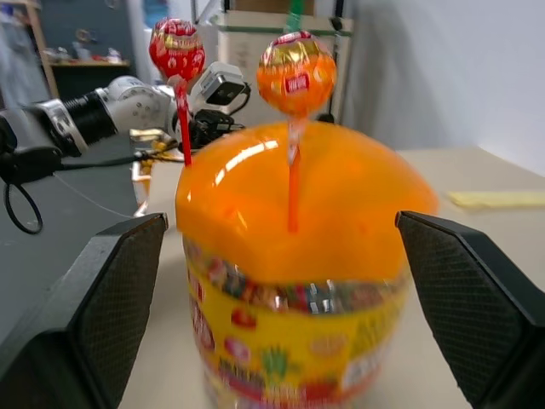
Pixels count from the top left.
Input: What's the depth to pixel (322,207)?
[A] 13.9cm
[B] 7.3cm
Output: A
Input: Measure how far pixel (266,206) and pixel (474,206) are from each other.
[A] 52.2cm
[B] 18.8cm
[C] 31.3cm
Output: A
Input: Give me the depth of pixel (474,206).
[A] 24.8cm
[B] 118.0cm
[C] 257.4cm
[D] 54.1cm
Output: D
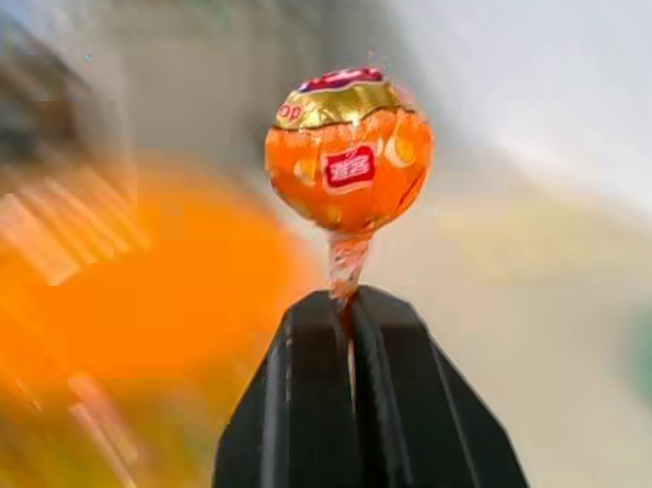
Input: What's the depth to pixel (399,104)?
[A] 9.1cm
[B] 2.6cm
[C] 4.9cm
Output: A
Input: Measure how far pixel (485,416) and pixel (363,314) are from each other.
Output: 2.5cm
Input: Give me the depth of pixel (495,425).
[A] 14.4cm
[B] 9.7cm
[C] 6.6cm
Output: C
